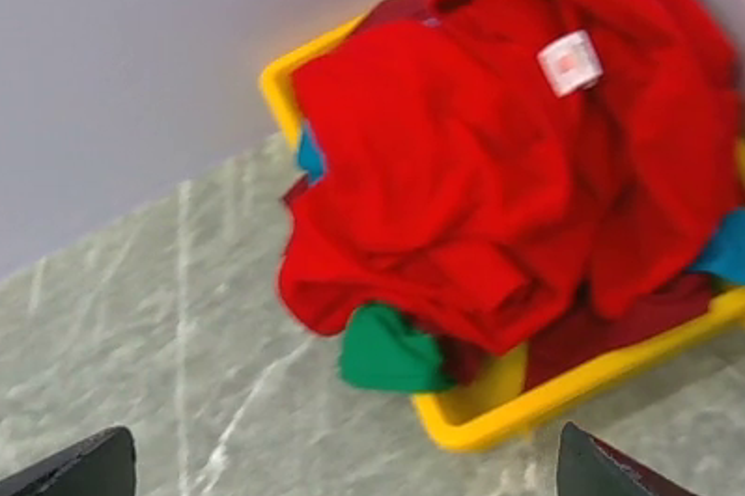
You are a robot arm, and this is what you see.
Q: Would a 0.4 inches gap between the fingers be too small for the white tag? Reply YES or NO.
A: YES.
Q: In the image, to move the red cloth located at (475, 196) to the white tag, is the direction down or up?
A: Up.
